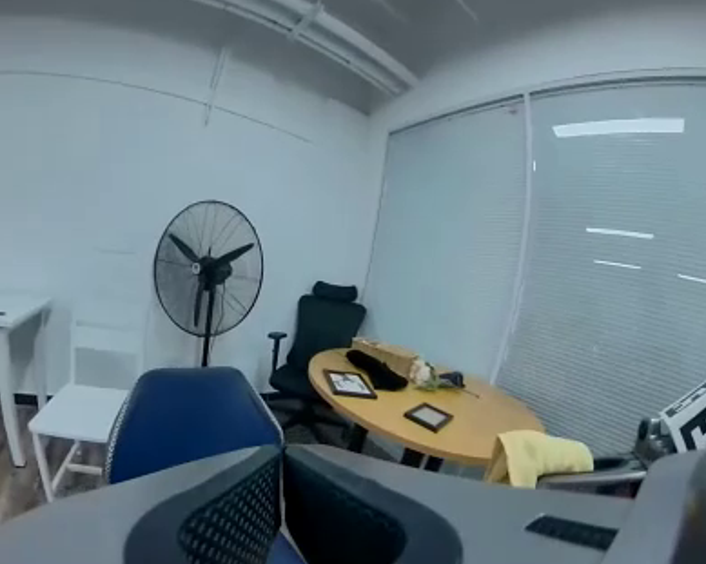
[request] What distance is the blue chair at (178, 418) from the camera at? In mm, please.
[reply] 477mm from the camera.
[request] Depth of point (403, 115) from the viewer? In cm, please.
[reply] Somewhere near 208.7cm.
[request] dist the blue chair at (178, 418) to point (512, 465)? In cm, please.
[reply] It's about 61.1cm.
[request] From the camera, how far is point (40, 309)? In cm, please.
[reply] 77.3cm or so.
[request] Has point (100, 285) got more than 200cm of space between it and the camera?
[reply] No.
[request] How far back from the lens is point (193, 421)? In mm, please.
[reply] Close to 501mm.
